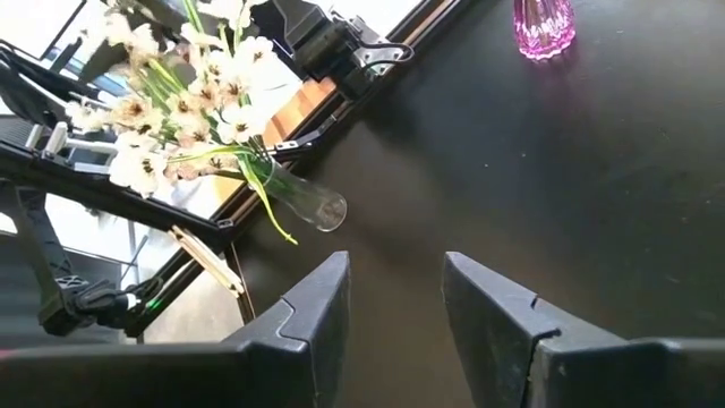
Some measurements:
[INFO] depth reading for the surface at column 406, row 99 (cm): 57.5
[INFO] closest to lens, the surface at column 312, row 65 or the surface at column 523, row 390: surface at column 523, row 390
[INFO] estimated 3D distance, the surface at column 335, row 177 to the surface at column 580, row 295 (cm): 37.3
